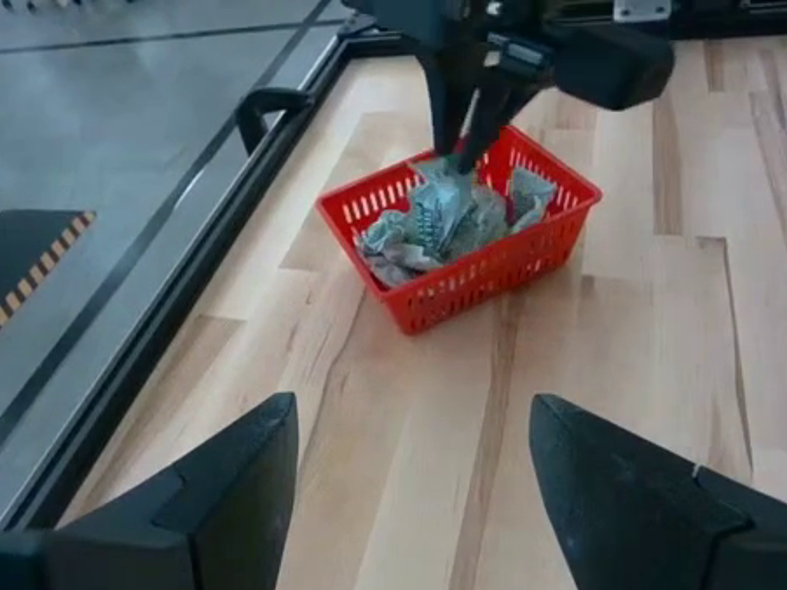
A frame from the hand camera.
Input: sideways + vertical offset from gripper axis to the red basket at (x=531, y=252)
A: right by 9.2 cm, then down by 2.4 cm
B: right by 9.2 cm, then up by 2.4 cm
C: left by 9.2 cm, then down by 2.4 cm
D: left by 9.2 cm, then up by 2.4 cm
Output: A
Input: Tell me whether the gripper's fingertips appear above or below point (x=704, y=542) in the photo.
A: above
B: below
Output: A
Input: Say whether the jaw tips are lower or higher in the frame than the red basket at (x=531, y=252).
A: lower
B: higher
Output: A
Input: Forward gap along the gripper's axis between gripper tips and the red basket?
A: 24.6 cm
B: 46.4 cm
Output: A
